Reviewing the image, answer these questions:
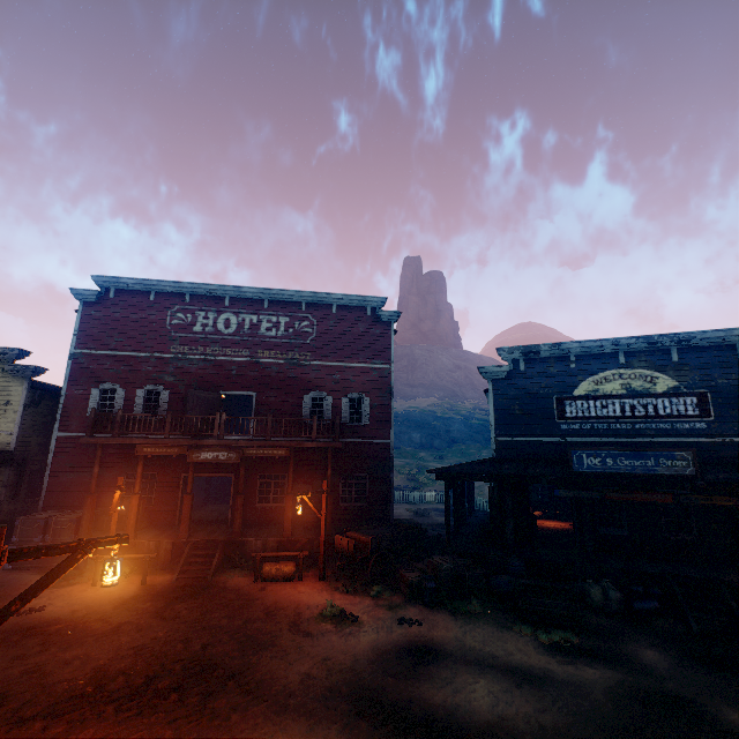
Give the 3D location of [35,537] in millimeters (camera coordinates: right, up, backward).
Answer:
(-12659, -6362, -13992)

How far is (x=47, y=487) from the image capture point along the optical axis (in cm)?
1664

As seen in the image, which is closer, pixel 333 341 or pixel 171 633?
pixel 171 633

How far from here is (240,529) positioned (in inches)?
588

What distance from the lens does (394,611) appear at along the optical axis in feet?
34.7

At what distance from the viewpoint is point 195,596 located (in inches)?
450

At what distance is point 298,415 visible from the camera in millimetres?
18953

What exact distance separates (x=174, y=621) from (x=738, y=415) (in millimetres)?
18919

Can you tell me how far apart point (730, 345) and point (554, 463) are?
748 centimetres

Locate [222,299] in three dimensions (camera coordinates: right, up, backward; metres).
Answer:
(-7.83, 3.72, -19.66)

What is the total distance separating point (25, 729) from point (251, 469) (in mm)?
12135

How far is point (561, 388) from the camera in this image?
15.1m

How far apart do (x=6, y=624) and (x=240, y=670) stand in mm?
6900

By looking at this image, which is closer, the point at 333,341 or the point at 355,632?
the point at 355,632

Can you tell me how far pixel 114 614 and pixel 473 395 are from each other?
73.5 metres

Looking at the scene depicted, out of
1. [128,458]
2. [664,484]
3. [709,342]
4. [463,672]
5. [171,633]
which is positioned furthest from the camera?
[128,458]

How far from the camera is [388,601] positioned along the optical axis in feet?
37.2

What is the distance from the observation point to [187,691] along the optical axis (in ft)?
22.9

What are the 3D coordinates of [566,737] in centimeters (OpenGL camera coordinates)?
(319, -596, -598)

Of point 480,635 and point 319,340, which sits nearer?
point 480,635

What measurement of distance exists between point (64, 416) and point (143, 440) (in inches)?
238

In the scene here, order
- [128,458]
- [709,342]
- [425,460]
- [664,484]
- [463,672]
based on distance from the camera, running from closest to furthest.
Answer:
[463,672]
[664,484]
[709,342]
[128,458]
[425,460]

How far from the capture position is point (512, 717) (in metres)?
6.39
